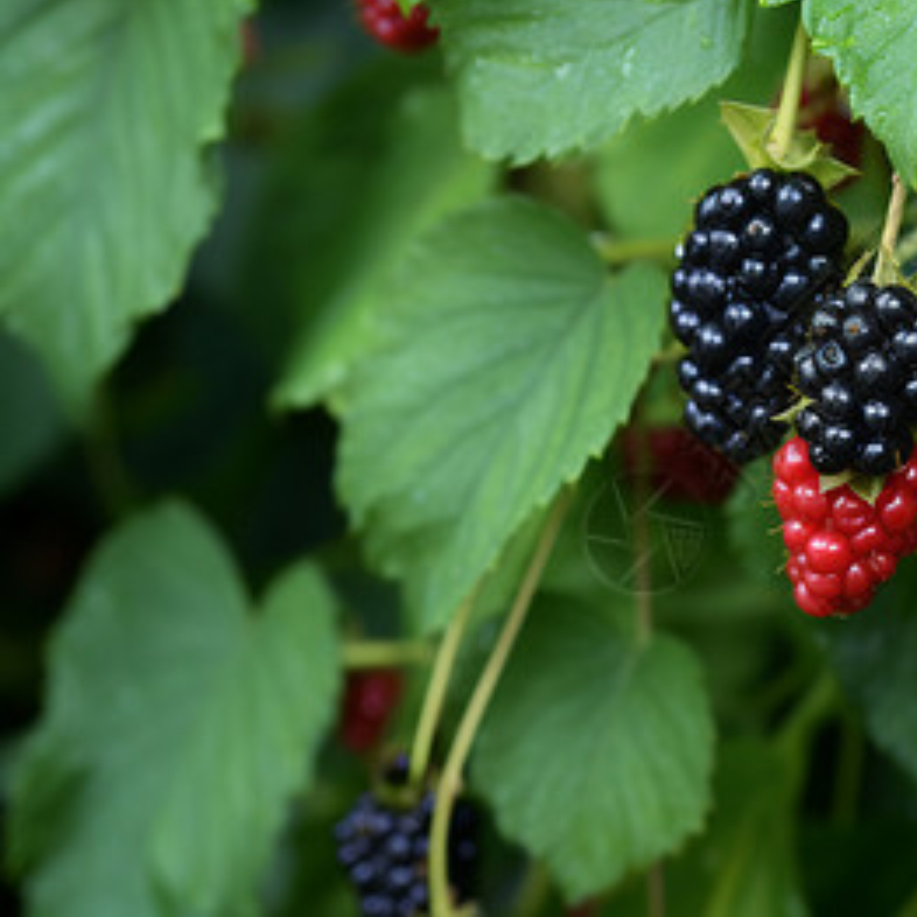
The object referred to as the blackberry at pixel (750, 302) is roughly 3 cm long.
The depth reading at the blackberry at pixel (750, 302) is 25 cm.
